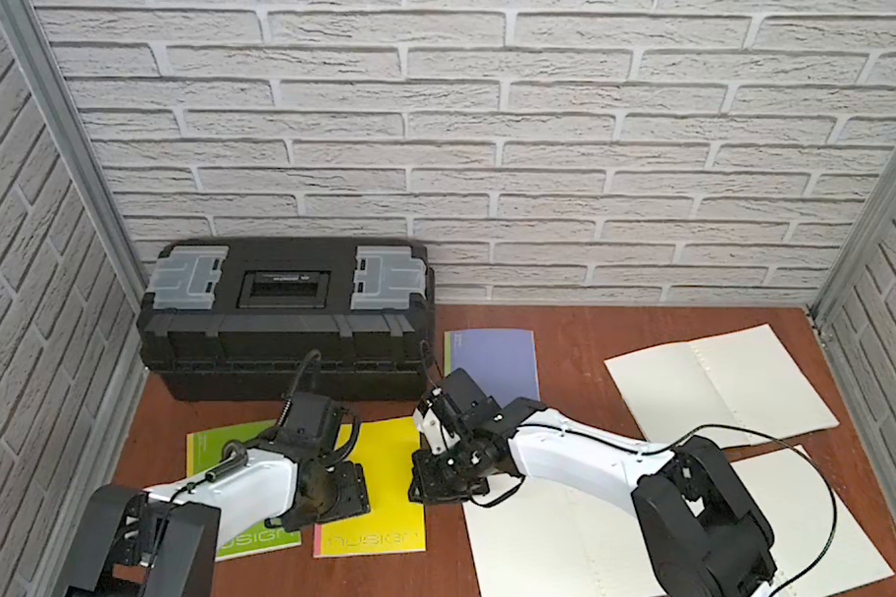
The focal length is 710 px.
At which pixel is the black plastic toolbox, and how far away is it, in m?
(232, 318), 0.971 m
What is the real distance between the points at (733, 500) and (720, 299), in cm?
74.2
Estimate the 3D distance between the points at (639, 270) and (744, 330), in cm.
20.2
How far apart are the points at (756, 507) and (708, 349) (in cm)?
61.0
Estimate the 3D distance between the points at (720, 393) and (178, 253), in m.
0.853
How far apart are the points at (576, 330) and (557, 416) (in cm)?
49.6
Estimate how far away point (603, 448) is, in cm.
66.1
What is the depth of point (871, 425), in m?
1.141
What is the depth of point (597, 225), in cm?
115.4
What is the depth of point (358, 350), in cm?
99.3
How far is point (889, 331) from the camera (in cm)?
109.4
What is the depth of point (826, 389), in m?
1.129
